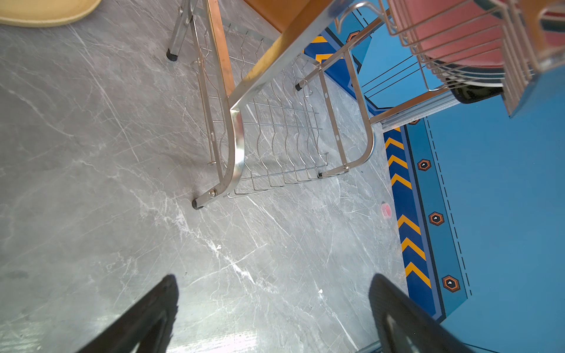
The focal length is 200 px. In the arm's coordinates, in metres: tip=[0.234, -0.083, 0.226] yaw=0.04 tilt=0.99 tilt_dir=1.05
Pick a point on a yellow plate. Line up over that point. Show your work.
Yellow plate: pixel (42, 13)
Spot straight below the gripper: (165, 261)
Gap right in the picture ≈ -0.169 m
Gap up in the picture ≈ 0.256 m
Picture right, in the arm's axes = (cos(yaw), sin(yaw)) = (cos(0.04), sin(0.04)) = (0.999, 0.040)
Picture up, in the arm's axes = (-sin(yaw), cos(yaw)) = (-0.040, 0.999)
Move = gap right × picture right + gap up × picture up = -0.169 × (0.999, 0.040) + 0.256 × (-0.040, 0.999) = (-0.179, 0.249) m
New position = tip + move = (0.234, -0.083) + (-0.179, 0.249) = (0.055, 0.166) m
Length of the move = √((-0.179)² + 0.249²) = 0.307 m
Already lined up (within 0.02 m)? 0.307 ≥ 0.02, so no
